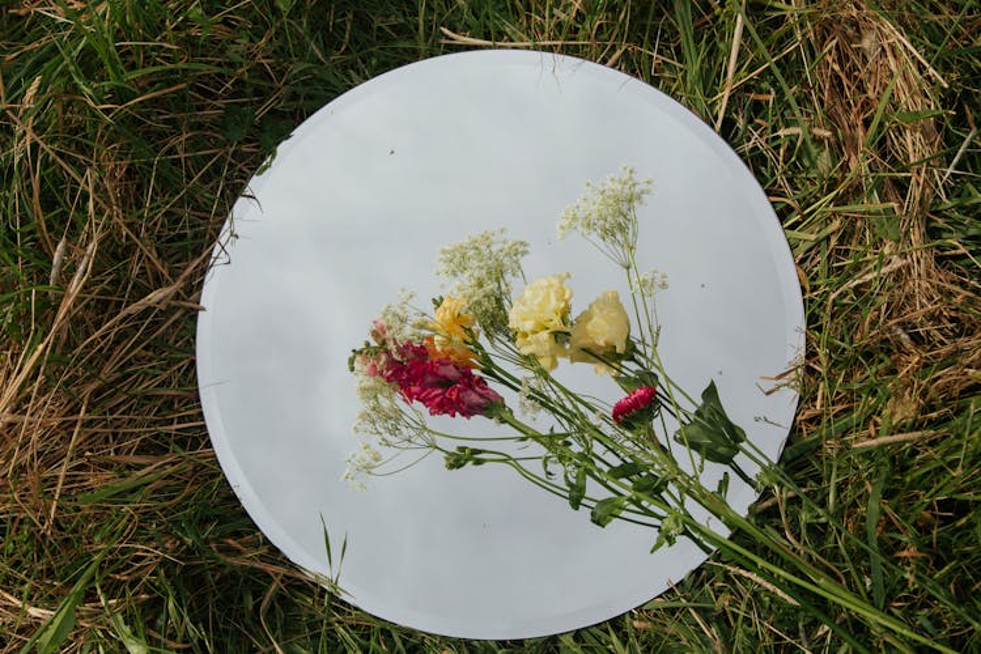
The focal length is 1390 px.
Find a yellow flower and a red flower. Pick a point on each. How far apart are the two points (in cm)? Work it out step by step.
Yellow flower: pixel (542, 319), depth ≈ 102.5 cm
Red flower: pixel (434, 381), depth ≈ 105.4 cm
Offset across the image ≈ 9.3 cm
Depth offset = 105.4 - 102.5 = 2.9 cm
Distance = sqrt(offset across the image^2 + depth offset^2) = sqrt(9.3^2 + 2.9^2) = 9.7 cm
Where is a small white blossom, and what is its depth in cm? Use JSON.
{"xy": [484, 275], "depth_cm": 105.5}
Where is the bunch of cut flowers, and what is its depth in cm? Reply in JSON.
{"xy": [584, 425], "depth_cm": 109.9}
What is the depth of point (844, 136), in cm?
136.0
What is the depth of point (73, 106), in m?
1.403
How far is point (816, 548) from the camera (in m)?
1.289
